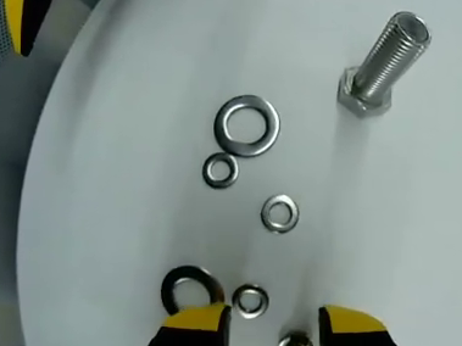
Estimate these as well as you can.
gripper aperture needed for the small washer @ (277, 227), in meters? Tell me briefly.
roughly 0.019 m

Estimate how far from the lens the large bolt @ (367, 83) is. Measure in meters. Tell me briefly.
That's 0.115 m.

